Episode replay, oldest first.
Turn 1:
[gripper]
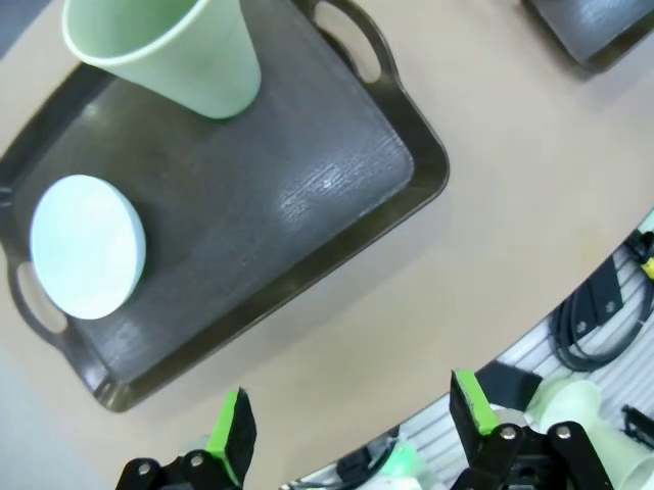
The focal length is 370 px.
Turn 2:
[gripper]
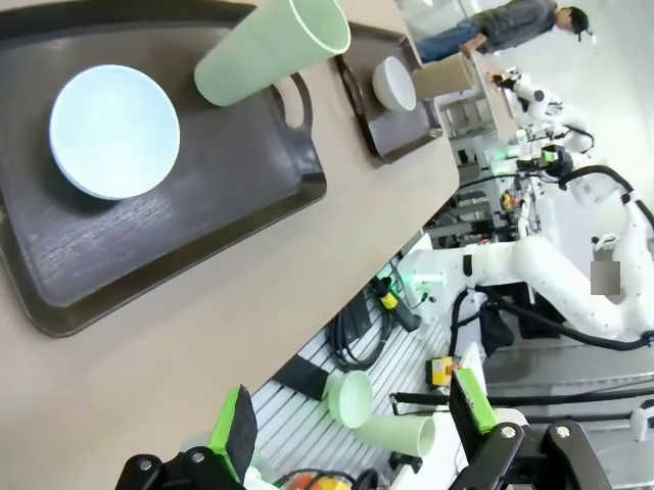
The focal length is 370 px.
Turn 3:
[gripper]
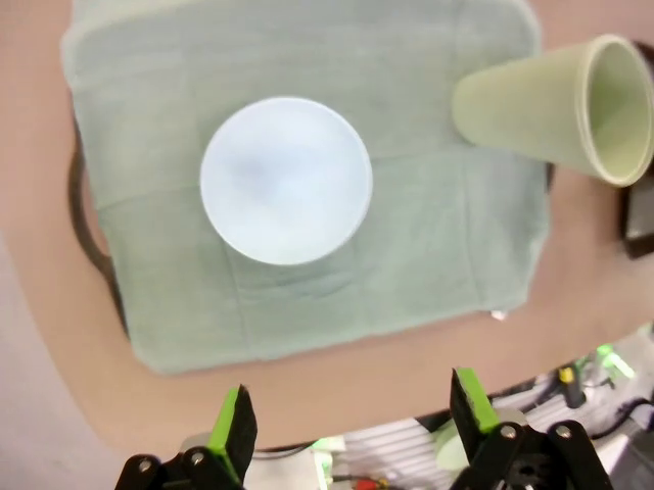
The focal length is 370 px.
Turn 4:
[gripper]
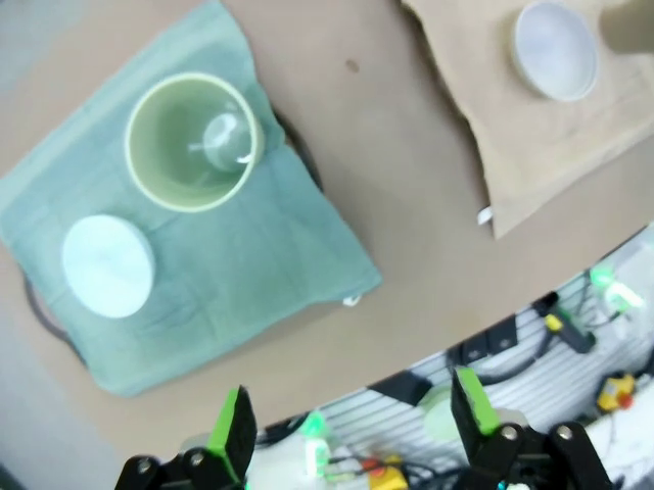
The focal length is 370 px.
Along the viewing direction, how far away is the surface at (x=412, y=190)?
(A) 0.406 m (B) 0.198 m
(A)

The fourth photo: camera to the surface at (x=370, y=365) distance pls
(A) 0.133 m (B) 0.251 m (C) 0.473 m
(C)

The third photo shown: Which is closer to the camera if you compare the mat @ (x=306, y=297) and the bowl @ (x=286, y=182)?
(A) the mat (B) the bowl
(B)

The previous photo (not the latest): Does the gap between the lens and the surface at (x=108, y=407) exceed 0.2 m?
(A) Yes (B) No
(A)

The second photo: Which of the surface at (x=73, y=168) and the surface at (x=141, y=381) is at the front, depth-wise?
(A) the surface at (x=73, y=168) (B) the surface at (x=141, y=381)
(A)

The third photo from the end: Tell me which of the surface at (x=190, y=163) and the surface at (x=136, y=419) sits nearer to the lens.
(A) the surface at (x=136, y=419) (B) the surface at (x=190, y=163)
(A)

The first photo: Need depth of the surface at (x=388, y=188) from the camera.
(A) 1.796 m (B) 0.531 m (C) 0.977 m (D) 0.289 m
(D)

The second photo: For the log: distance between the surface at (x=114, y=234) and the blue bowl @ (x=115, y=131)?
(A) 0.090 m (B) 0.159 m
(A)

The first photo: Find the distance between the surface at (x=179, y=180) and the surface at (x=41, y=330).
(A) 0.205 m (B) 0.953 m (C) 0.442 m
(A)

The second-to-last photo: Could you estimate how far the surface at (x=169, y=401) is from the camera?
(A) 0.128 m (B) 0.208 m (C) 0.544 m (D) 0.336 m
(D)

